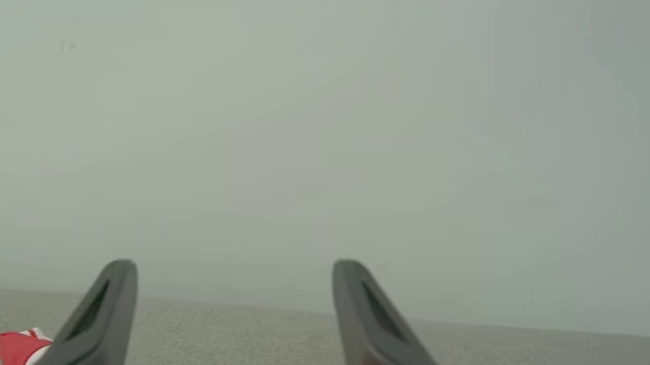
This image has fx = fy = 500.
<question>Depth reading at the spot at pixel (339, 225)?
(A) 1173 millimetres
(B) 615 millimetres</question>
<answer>B</answer>
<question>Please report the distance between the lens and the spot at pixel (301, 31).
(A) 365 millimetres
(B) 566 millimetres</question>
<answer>B</answer>
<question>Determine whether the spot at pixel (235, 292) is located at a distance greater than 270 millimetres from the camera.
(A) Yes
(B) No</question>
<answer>A</answer>
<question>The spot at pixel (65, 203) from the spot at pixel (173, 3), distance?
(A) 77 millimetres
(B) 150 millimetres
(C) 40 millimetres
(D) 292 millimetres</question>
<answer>D</answer>
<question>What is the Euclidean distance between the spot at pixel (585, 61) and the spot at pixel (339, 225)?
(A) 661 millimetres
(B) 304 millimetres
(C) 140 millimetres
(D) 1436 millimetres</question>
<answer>B</answer>
